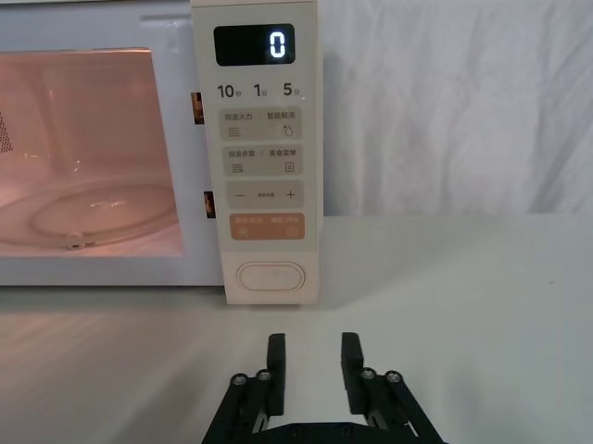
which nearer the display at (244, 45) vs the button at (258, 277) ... display
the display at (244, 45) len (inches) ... 2.0
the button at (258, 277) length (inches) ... 2.2
